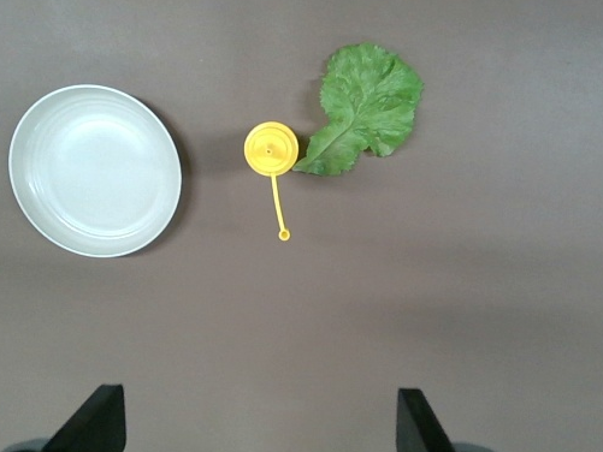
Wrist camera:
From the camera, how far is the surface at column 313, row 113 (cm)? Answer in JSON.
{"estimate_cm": 53.9}

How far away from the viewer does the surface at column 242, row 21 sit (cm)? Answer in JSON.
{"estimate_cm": 51.6}

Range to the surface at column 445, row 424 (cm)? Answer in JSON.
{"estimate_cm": 62.5}

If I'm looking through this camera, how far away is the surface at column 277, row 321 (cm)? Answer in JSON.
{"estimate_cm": 59.3}

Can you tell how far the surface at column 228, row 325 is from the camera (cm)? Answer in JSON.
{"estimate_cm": 59.4}

